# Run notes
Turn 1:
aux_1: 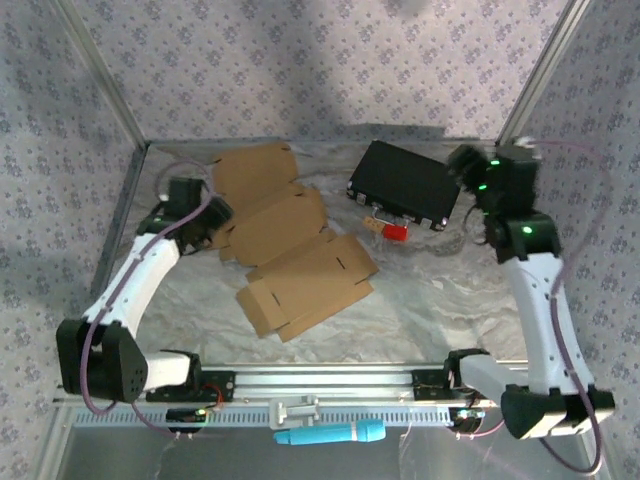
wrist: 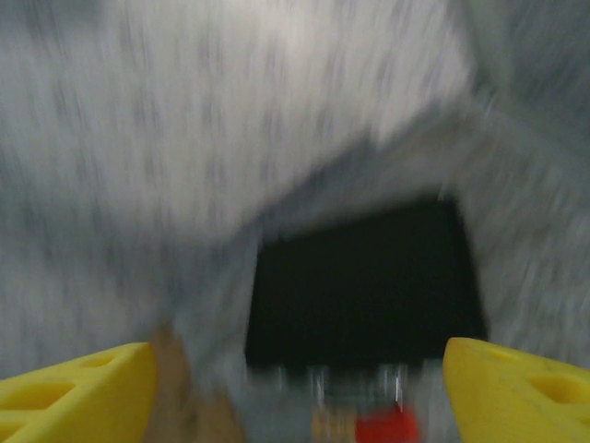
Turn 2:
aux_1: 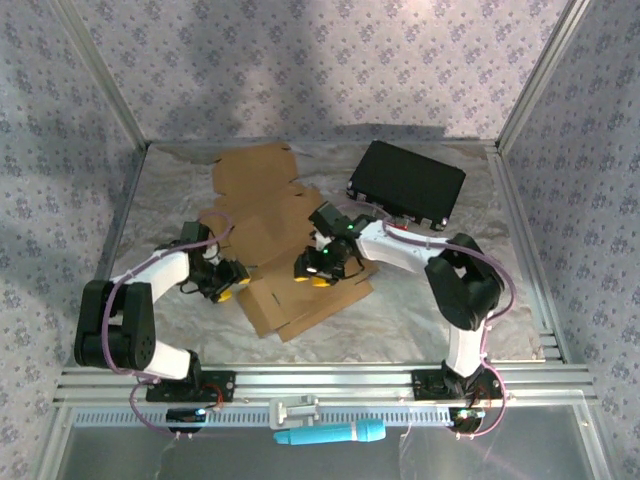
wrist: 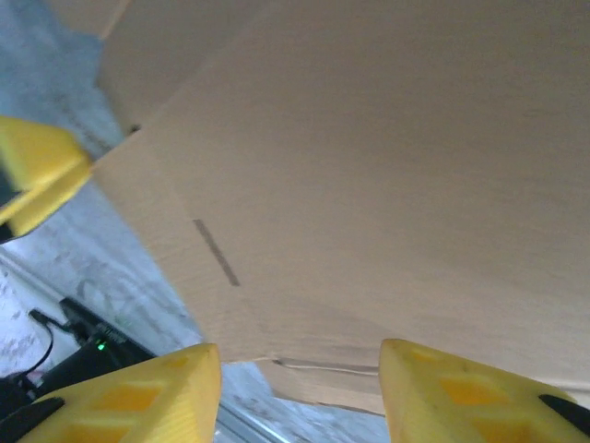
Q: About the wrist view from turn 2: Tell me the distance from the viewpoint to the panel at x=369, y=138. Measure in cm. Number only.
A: 12
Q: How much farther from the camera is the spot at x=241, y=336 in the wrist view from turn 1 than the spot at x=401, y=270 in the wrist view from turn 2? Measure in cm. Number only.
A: 44
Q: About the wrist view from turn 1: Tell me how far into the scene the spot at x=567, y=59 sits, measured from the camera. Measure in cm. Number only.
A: 43
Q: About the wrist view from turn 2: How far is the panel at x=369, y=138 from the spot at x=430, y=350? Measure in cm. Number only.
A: 7
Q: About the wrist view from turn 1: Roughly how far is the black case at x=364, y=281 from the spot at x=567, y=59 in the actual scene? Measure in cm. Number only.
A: 36
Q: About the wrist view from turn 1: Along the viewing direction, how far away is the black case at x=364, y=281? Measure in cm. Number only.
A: 43
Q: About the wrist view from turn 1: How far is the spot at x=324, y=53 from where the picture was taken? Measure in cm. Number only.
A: 49
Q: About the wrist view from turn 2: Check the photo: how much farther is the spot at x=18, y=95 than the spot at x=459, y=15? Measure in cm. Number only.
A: 16
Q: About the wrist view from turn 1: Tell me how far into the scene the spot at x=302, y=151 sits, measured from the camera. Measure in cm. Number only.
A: 59
